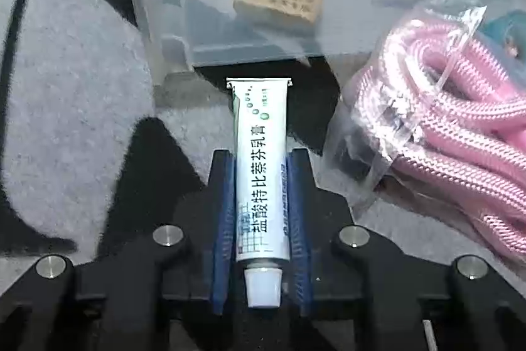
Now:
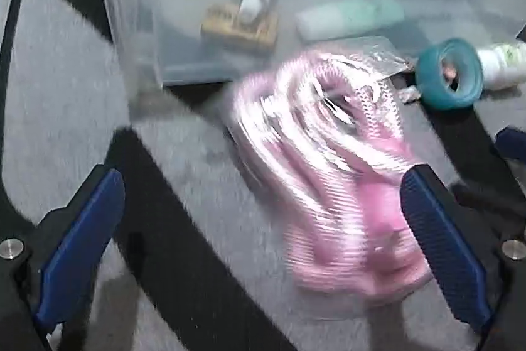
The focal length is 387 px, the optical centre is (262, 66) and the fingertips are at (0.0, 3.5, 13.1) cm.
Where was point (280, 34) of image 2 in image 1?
[324, 11]
